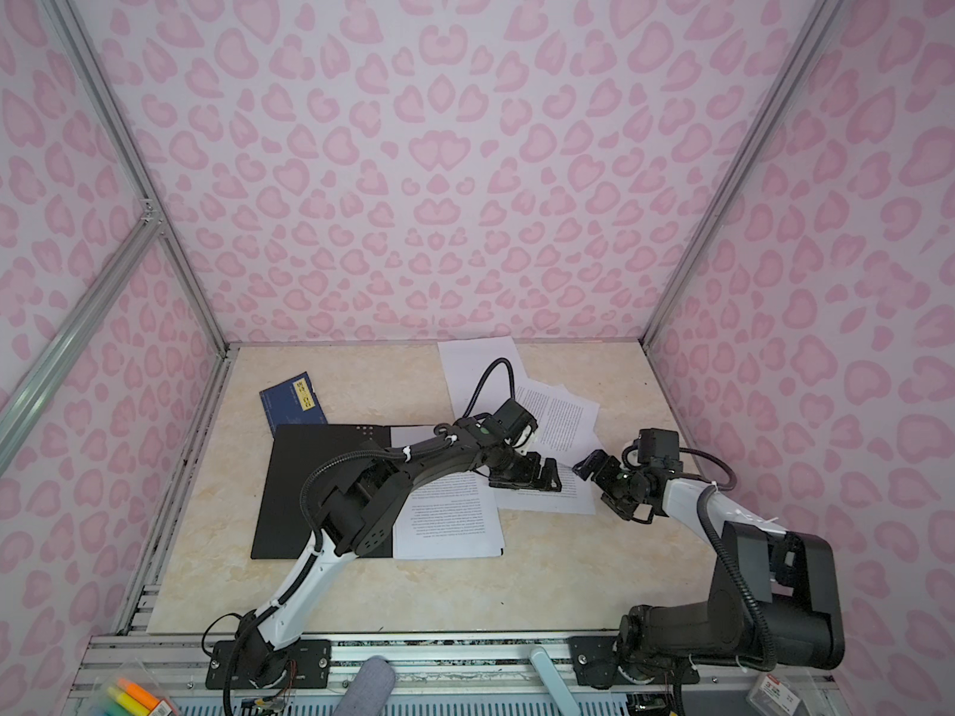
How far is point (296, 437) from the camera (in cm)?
104.1
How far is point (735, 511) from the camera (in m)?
0.529
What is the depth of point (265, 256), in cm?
106.2
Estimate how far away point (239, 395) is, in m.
1.135
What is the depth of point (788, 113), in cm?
79.3
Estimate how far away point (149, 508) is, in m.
0.961
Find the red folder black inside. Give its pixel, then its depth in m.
(296, 442), 1.042 m
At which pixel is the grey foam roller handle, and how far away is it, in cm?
(371, 689), 69.8 cm
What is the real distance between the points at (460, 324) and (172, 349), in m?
0.720
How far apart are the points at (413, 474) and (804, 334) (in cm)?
73.6
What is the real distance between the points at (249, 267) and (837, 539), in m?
1.266
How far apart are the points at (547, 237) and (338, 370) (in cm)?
60.9
